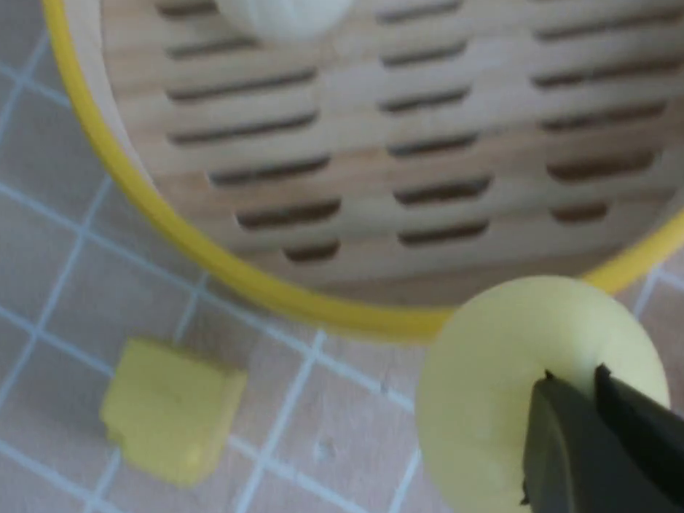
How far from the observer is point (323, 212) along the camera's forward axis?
22.8cm

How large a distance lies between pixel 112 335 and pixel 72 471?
0.179 ft

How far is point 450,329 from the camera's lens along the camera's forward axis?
122mm

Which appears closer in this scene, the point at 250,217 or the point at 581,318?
the point at 581,318

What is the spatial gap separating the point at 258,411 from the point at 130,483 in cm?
5.8

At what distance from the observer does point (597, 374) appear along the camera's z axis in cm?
10.7

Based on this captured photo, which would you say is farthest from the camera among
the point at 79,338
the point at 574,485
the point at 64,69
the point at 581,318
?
the point at 79,338

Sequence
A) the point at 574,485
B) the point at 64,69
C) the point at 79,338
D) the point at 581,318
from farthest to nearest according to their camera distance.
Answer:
the point at 79,338, the point at 64,69, the point at 581,318, the point at 574,485

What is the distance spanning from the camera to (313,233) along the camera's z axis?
22.4 cm

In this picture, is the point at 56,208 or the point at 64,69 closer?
the point at 64,69

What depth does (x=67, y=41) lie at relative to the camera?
8.11 inches

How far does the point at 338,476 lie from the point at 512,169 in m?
0.127

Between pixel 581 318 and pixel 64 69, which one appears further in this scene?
pixel 64 69

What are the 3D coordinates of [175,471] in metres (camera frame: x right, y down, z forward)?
(-0.054, 0.070, 0.211)

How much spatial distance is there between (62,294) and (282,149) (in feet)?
0.375

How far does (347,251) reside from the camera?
222 mm

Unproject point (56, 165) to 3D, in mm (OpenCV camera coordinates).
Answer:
(-120, -38, 275)

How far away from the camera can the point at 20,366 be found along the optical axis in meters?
0.264

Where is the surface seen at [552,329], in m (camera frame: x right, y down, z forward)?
(0.036, 0.012, 0.114)

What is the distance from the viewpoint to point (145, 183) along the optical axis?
20.0 cm

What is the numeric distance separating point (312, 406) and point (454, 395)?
0.139 metres

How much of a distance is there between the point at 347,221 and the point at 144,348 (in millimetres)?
81

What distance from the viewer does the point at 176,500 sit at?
0.248 metres
